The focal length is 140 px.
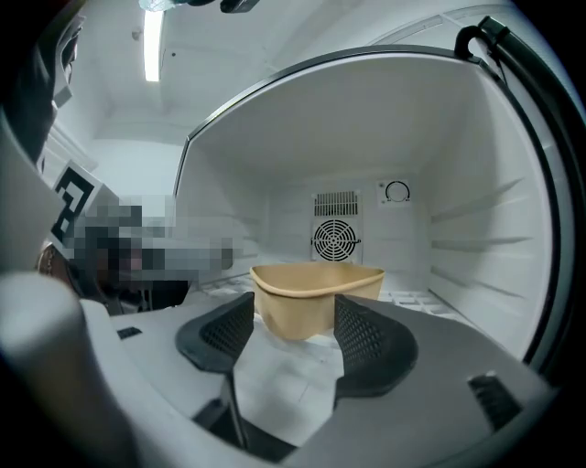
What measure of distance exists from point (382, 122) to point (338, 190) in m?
0.16

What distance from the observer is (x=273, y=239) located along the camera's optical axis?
1.105ft

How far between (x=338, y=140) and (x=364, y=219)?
152 millimetres

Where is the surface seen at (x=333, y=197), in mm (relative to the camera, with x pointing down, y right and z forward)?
(-70, 85, 278)

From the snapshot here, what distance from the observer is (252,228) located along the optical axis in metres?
0.31

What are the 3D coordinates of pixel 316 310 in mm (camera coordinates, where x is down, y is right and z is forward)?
(57, 17, 92)

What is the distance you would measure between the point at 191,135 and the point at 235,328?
0.28m

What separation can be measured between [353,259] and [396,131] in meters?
0.21

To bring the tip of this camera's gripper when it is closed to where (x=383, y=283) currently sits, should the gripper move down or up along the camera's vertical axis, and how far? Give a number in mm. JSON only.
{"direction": "down", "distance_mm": 44}

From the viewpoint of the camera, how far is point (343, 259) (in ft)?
0.82

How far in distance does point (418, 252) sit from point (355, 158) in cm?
19.8

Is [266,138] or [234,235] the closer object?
[266,138]

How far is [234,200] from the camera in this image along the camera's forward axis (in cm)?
26.3

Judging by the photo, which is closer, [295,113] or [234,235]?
[295,113]

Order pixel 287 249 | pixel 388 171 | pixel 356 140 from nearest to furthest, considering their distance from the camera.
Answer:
pixel 356 140, pixel 388 171, pixel 287 249

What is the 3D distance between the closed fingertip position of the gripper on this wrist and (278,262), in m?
0.22

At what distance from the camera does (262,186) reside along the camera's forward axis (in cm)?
32.4

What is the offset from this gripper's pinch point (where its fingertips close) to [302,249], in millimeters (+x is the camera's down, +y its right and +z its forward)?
(-12, 28, 195)

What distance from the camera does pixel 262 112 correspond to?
13.2cm

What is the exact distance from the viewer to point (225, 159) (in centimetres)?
21.9

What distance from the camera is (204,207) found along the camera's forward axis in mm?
210

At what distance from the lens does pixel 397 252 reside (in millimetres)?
214

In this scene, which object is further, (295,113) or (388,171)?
(388,171)

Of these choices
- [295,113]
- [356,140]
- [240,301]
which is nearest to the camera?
[240,301]

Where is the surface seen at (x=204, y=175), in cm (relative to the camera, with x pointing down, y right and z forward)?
(-9.5, -15.0, 20.3)

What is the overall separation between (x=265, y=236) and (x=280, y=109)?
0.881 ft

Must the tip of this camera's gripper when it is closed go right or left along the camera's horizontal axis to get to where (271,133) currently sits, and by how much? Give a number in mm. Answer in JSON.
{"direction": "left", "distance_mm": 22}
